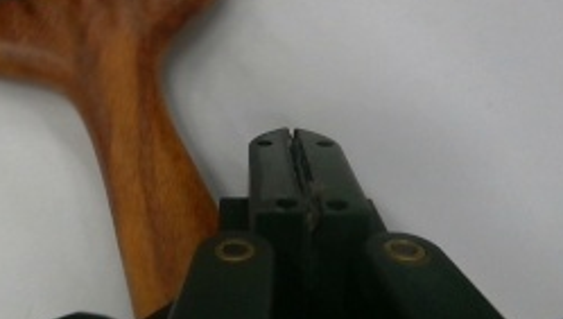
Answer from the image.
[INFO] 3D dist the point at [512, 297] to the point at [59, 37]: 4.5 inches
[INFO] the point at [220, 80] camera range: 4.8 inches
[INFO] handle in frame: yes
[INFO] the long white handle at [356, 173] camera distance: no long white handle visible
